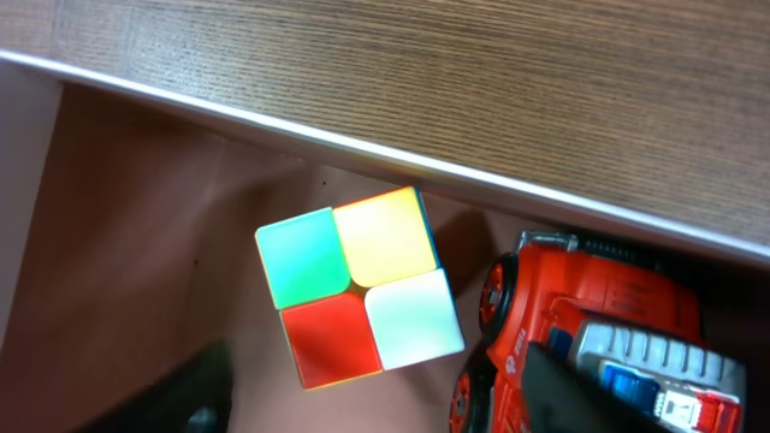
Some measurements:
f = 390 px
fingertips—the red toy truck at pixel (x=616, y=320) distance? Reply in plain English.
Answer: Straight-line range from the fingertips to the red toy truck at pixel (x=616, y=320): 0.058 m.
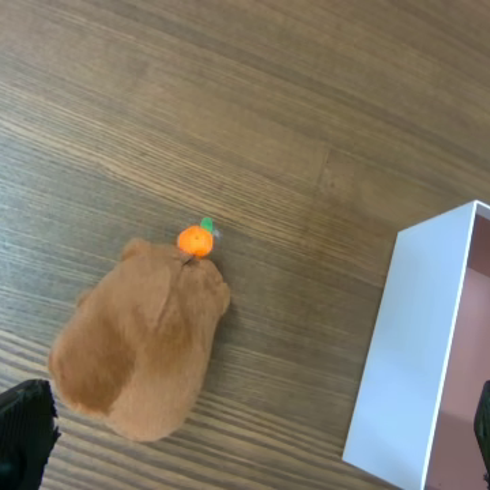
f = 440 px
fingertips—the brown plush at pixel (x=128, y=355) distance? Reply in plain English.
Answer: Straight-line range from the fingertips to the brown plush at pixel (x=128, y=355): 0.143 m.
